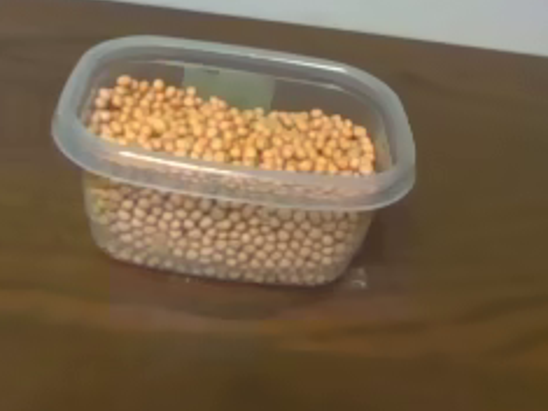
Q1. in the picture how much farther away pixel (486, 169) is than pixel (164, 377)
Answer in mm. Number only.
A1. 166

